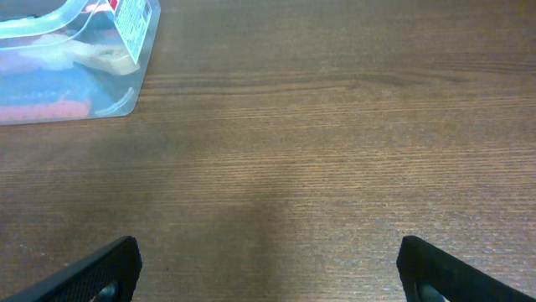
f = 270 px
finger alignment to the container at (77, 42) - 12.4 cm to the left and 6.2 cm up
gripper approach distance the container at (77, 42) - 11.6 cm
